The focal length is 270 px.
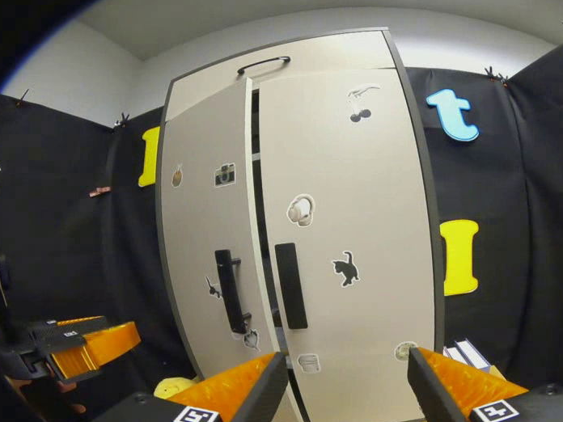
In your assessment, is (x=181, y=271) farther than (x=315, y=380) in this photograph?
Yes

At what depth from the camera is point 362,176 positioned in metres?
0.38

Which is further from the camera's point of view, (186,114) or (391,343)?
(186,114)

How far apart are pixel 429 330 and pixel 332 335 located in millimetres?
164

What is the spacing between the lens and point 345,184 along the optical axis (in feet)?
1.25

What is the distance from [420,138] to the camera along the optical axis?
36.3 cm

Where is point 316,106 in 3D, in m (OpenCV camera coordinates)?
(0.050, -0.203, 0.407)

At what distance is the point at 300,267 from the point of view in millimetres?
386

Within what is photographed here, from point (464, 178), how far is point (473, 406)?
3.228 feet

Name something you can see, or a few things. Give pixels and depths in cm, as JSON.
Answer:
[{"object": "cat sticker", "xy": [345, 269], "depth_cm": 37.0}]

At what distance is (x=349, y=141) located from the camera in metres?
0.39

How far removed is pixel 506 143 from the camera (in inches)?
29.08

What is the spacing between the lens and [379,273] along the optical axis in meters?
0.36

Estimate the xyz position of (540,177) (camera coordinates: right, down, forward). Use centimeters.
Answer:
(97.0, -19.3, 61.9)

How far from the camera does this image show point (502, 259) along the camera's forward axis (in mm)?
714

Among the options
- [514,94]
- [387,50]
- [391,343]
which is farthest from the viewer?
[514,94]

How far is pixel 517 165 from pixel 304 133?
3.149 ft

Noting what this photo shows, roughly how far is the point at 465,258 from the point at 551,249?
0.38 m
